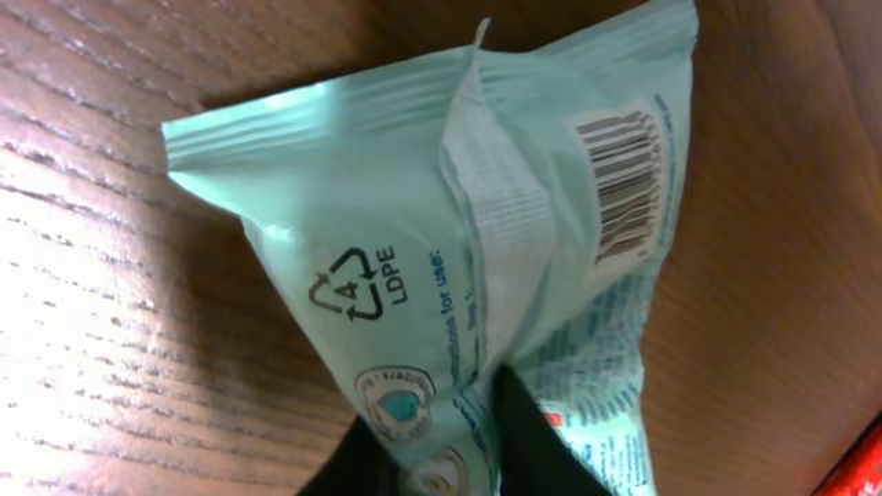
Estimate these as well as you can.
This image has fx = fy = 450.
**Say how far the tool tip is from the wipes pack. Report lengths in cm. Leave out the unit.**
4.9

